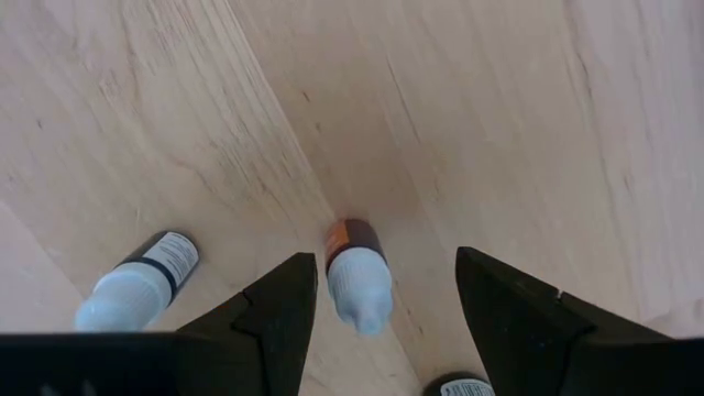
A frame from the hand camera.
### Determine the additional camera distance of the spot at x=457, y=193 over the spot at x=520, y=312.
6.3 centimeters

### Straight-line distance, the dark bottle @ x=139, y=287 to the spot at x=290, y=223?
5.1 centimeters

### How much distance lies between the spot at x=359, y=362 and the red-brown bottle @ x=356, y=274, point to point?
6.8 centimeters

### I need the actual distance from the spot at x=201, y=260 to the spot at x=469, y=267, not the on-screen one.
9.4 centimeters

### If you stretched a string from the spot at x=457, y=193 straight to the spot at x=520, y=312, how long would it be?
6.8 centimeters

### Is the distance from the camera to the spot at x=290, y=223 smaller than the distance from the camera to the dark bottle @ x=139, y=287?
no

